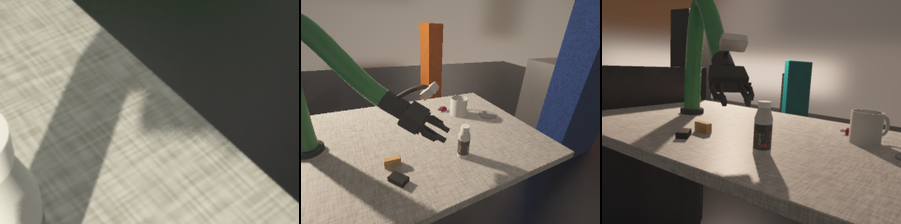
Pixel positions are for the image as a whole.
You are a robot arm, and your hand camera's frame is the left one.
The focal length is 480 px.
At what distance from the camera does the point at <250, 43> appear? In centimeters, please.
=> 149.1cm
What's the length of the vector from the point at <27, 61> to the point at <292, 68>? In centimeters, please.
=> 118.0cm
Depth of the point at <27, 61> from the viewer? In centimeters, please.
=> 36.3cm
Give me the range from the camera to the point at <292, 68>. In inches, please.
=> 56.0in
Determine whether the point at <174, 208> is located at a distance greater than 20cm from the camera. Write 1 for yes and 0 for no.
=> 1
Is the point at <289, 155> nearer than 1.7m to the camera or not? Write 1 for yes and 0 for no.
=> 1
